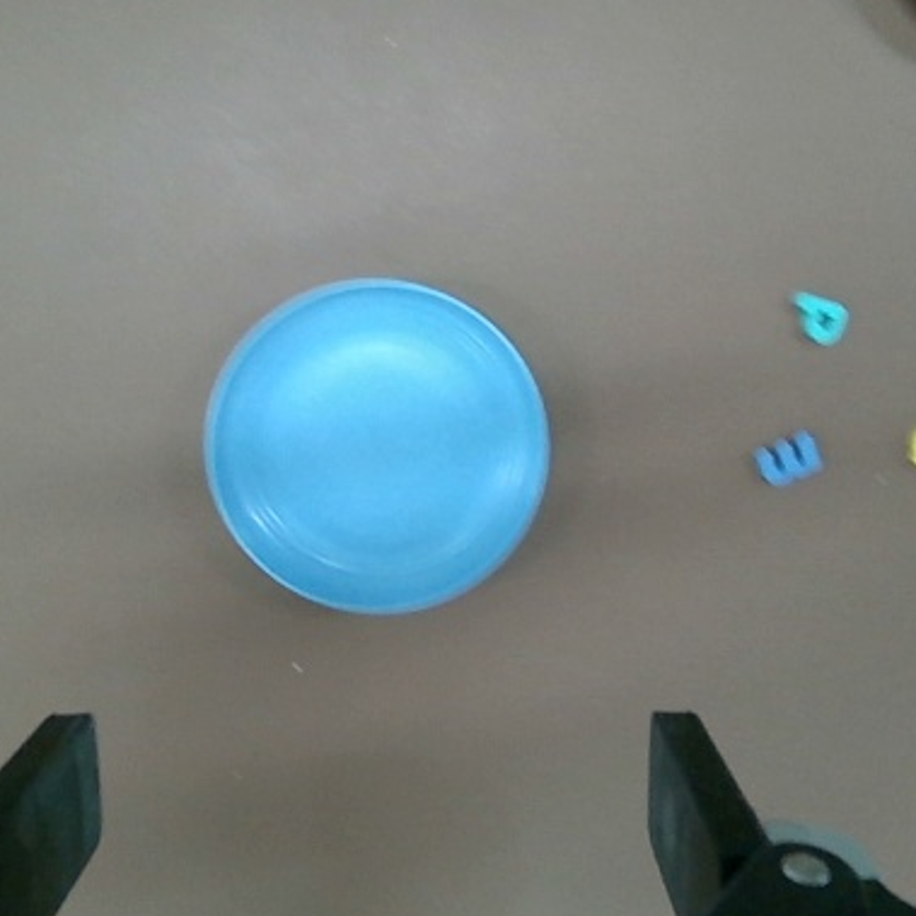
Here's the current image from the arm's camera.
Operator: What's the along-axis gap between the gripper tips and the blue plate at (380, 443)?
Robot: The blue plate at (380, 443): 0.400 m.
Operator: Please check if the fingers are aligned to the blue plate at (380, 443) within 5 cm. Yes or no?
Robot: yes
